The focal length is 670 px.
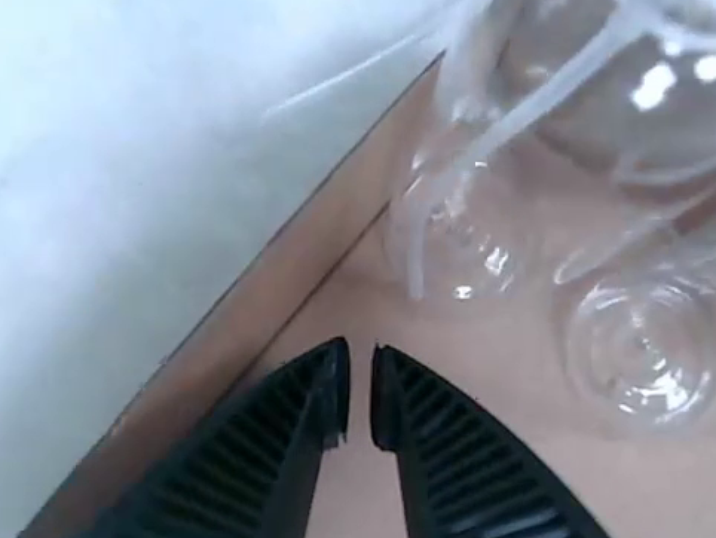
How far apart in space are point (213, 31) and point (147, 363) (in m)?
0.091

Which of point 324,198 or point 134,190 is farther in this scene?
point 134,190

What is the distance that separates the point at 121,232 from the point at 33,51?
0.055 metres

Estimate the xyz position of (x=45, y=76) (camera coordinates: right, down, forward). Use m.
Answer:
(-0.080, -0.049, 0.179)

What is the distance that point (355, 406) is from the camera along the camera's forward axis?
0.526 feet

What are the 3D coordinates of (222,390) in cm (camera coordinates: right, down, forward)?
(-3.1, 2.7, 15.2)

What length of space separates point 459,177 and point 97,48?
0.331ft

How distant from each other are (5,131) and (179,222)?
0.160 ft

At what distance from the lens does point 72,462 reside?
0.502ft

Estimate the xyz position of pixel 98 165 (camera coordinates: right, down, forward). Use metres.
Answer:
(-0.065, -0.026, 0.173)

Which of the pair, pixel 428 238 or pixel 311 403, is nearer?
pixel 311 403

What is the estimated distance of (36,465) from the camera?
0.152 m

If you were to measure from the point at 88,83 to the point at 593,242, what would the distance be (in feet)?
0.450

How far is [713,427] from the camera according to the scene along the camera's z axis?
0.533 feet

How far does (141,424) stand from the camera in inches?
4.83

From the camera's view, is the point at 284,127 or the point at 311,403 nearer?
the point at 311,403

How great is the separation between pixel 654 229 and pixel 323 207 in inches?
3.66

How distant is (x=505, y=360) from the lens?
0.164m

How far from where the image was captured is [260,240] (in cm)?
17.1

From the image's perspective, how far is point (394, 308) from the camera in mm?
165

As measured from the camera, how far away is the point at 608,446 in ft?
0.524
